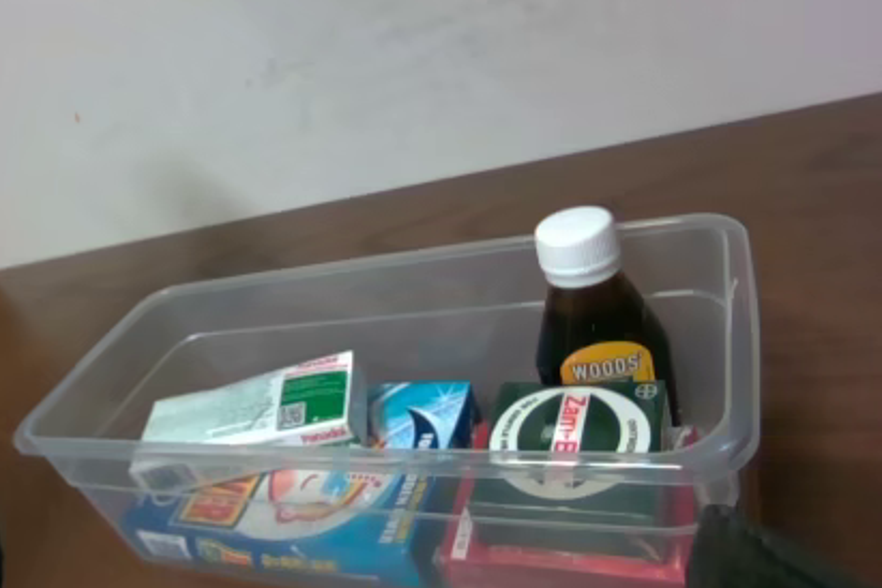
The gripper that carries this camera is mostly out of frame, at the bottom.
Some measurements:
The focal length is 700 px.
How far apart sideways are the gripper tips and the container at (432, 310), and in what direction in centimetres? Answer in JSON. Positive means right.
=> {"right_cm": 4.3}
How far apart sideways are the gripper tips and the blue carton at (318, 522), and in what direction in centimetres? Answer in JSON. Use signs: + is right.
=> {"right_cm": -1.1}
Measured only along the gripper's pointing direction, how far away from the fingertips is the container in centimetres? Answer in JSON.
=> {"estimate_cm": 24.5}
